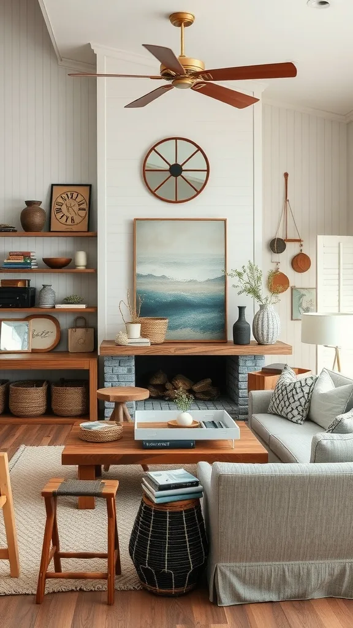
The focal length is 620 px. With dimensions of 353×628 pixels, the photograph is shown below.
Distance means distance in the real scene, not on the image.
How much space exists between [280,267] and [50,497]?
4.42 meters

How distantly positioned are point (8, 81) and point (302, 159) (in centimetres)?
315

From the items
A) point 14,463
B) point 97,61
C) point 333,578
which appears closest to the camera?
point 333,578

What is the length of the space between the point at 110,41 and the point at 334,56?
1.98m

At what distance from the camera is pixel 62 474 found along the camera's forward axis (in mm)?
4328

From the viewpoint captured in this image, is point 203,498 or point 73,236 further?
point 73,236

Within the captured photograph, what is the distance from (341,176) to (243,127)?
133 cm

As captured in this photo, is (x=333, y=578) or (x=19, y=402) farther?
(x=19, y=402)

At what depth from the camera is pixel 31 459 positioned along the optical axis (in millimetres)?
4746

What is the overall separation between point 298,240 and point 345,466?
4241 millimetres

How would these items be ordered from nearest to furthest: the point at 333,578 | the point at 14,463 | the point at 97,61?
the point at 333,578, the point at 14,463, the point at 97,61

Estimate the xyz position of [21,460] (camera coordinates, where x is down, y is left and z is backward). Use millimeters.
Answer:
(1119, 1190, -4719)

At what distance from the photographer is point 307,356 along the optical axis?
6688 millimetres

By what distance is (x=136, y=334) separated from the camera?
224 inches

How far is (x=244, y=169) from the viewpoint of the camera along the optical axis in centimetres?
600

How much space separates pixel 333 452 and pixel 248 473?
44cm

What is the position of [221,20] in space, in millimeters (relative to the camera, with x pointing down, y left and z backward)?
(-2229, -342, -4684)

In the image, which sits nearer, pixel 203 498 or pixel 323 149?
pixel 203 498

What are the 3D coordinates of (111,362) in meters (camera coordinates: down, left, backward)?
(0.45, 0.60, -5.75)

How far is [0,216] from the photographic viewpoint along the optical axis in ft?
20.7

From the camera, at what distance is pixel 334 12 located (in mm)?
4324

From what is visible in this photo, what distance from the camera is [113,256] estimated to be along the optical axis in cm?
598

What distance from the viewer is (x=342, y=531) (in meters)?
2.61
